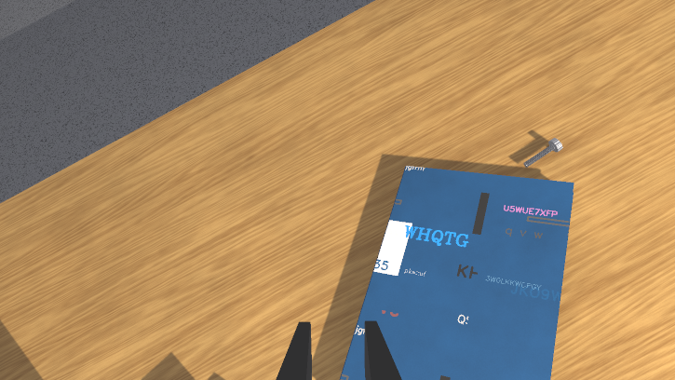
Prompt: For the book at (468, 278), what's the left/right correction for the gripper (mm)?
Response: 104mm right.

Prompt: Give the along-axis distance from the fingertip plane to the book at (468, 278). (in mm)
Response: About 273mm.

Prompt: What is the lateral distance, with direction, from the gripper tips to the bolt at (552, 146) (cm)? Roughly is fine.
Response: 19cm right.

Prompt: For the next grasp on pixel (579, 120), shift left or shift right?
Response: Right.

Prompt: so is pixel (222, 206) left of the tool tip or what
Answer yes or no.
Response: Yes.

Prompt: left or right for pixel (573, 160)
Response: Right.

